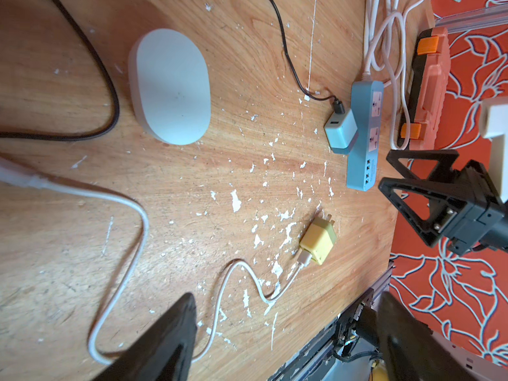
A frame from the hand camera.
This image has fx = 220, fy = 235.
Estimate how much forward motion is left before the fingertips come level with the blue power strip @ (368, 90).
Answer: 0.272 metres
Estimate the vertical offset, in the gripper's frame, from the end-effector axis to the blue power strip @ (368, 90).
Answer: 0.050 metres up
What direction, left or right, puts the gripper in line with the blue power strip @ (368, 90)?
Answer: right
